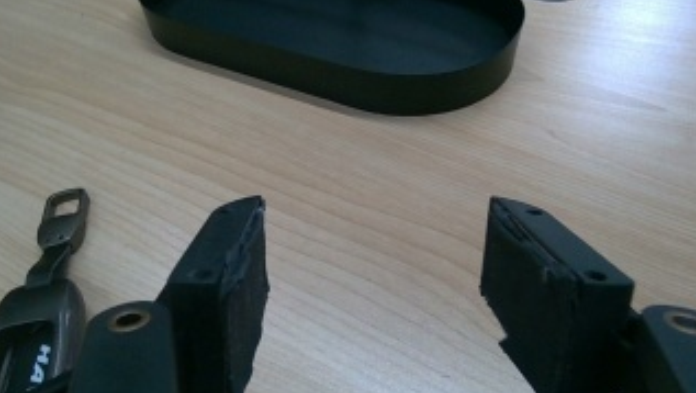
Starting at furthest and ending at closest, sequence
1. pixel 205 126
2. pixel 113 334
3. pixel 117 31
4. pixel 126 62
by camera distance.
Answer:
pixel 117 31 > pixel 126 62 > pixel 205 126 > pixel 113 334

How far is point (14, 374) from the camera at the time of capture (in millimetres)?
176

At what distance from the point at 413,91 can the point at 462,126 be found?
36 millimetres

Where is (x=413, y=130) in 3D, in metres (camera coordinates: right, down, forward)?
(0.039, -0.039, 0.286)

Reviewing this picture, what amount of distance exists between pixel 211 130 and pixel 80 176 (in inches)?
3.14

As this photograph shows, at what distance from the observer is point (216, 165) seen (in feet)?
0.892

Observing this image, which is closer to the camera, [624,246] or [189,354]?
[189,354]

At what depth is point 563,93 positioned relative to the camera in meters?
0.306

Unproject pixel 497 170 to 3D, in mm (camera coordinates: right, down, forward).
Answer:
(81, -14, 264)

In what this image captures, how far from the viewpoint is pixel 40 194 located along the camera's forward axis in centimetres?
26.2

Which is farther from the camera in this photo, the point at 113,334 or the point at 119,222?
the point at 119,222

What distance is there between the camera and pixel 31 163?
0.279m

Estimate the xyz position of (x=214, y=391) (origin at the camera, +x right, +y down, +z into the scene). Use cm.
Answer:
(-2.1, 3.0, 7.2)

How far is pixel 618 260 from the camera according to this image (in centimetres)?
22.4

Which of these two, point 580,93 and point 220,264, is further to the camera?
point 580,93

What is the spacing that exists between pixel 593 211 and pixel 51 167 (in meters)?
0.301

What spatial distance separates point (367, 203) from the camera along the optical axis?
25.0cm

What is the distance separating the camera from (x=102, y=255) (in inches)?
9.14

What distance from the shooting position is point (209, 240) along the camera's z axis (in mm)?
82

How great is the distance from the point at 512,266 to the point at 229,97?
26.4 centimetres

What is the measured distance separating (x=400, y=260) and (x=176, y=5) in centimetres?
31.1

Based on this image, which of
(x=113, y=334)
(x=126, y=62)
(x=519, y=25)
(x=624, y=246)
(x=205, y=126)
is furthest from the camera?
(x=126, y=62)

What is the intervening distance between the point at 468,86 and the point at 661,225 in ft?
0.411
